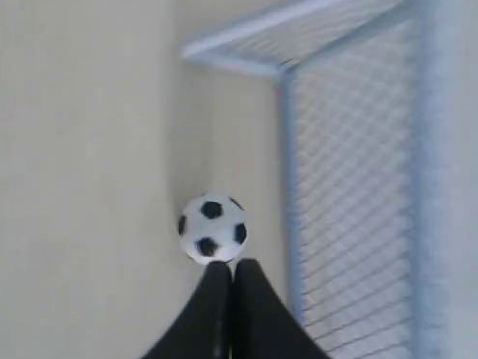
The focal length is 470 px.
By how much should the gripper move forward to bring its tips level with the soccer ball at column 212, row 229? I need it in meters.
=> 0.080 meters along the approach axis.
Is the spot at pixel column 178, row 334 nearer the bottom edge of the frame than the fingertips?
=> Yes.
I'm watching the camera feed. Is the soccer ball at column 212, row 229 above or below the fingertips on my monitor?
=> The soccer ball at column 212, row 229 appears above the fingertips in the picture.
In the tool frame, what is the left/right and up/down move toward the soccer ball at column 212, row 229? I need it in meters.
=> Go 0.010 meters left and 0.023 meters down.
